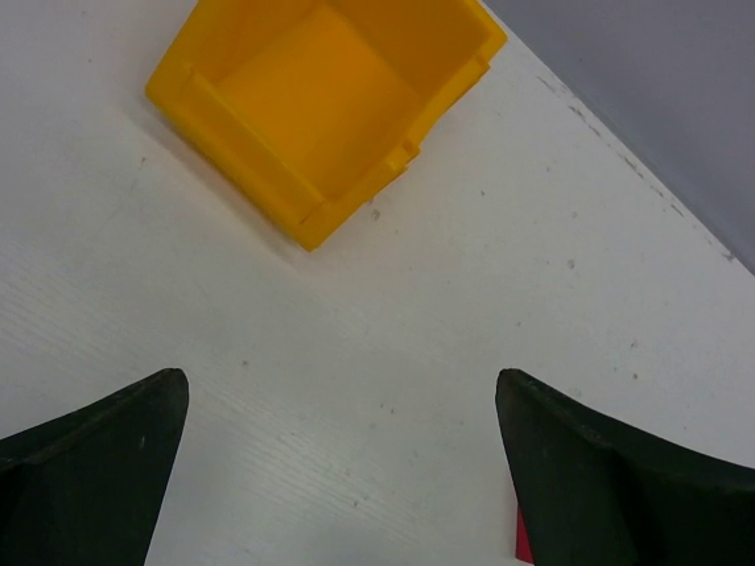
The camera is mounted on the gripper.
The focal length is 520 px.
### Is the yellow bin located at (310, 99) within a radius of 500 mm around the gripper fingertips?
Yes

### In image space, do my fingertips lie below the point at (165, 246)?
Yes

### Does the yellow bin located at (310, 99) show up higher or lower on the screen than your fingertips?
Higher

